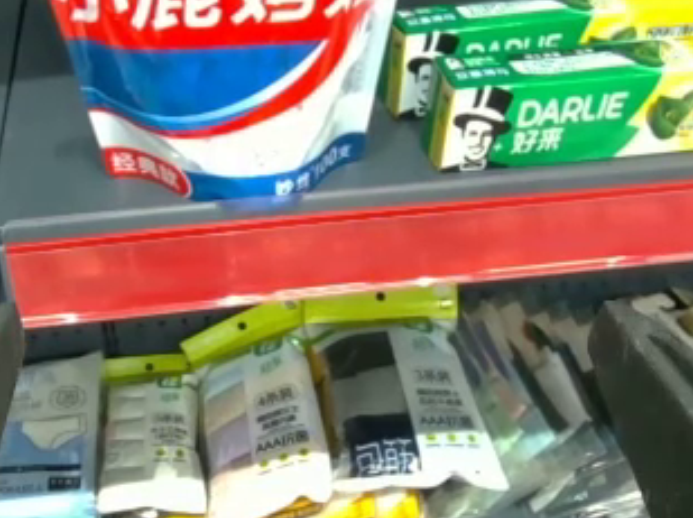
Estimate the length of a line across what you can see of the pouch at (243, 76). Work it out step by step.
Actual size ~ 12.5 cm
Opposite edges: (77, 76), (377, 76)
Apparent size = 377 - 77 = 300 px
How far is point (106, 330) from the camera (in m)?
0.775
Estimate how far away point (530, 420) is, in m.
0.739
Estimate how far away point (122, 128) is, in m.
0.320
